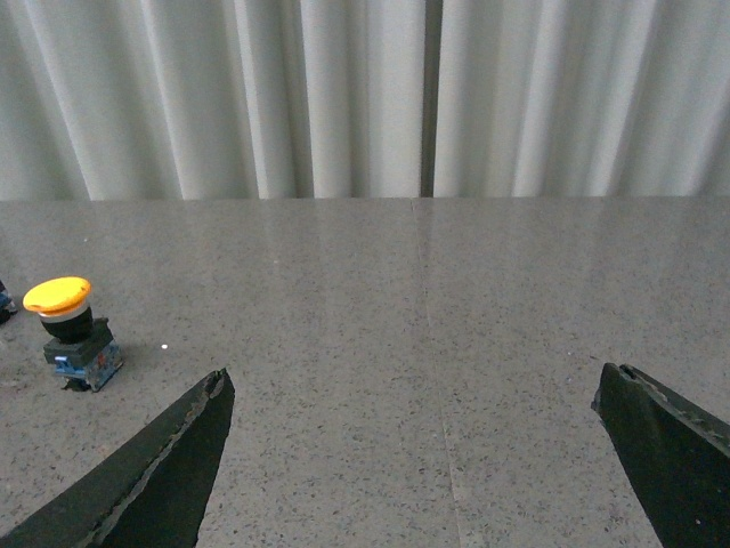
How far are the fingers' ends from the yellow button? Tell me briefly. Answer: Something like 11.4 in.
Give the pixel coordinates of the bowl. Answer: This image doesn't seem to have a bowl in it.
